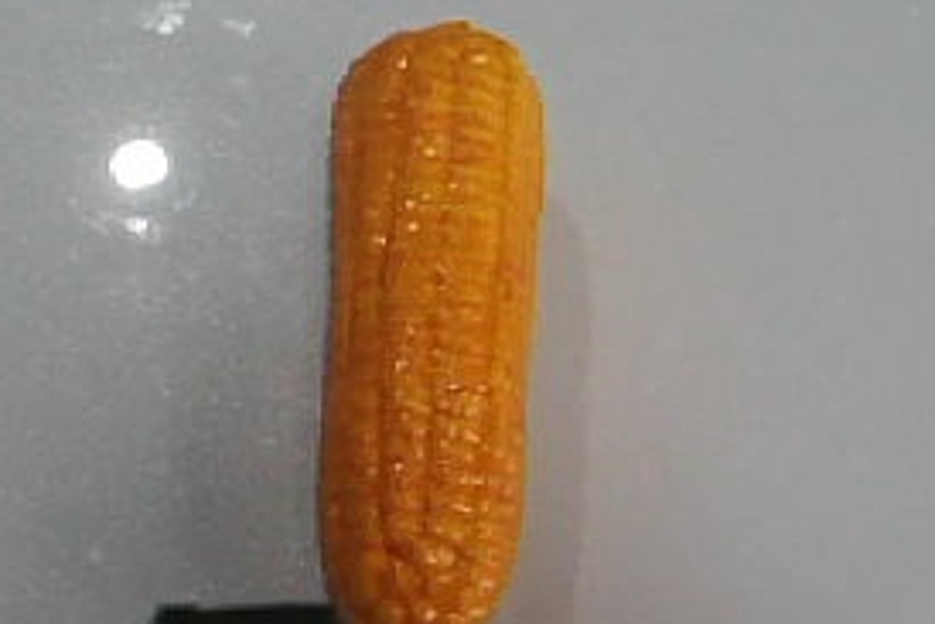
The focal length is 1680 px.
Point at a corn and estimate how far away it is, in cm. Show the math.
Position in the image: (441, 114)
Edges: (328, 356), (526, 363)
Size in the image = sqrt((526 - 328)**2 + (363 - 356)**2) = 198 px
Actual size ~ 3.8 cm
Depth = focal length * actual size / size in the image = 1680 * 3.8 / 198 = 32.2 cm
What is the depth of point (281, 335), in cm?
36.1
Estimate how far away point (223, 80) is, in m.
0.39
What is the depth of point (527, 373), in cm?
33.7
